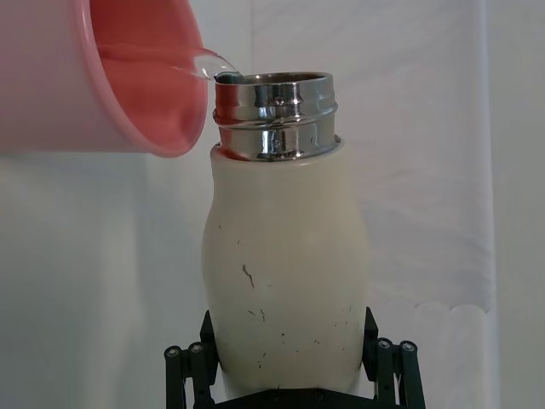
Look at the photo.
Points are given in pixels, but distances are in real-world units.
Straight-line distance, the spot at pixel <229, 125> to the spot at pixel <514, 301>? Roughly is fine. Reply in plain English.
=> Straight line: 514 millimeters.
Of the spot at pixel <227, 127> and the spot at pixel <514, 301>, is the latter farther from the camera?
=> yes
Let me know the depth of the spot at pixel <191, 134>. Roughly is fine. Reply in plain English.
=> About 130 millimeters from the camera.
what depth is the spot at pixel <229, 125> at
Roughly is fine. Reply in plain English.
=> Maybe 105 millimeters.
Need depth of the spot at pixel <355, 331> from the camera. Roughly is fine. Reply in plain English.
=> The camera is 133 millimeters from the spot at pixel <355, 331>.
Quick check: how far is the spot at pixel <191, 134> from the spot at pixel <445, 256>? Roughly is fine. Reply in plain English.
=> Approximately 368 millimeters.
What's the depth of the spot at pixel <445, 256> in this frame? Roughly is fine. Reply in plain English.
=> I'd estimate 399 millimeters.
